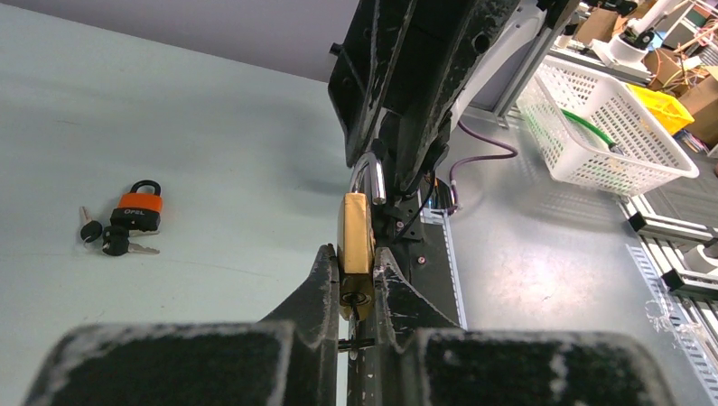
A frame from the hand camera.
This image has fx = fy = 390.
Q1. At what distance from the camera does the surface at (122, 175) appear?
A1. about 19.0 in

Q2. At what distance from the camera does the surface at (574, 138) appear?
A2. about 25.4 in

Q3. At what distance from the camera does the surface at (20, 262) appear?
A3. about 15.1 in

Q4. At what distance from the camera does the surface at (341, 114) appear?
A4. about 8.3 in

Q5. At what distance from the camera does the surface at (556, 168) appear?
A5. about 27.6 in

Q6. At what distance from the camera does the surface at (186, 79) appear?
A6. about 25.1 in

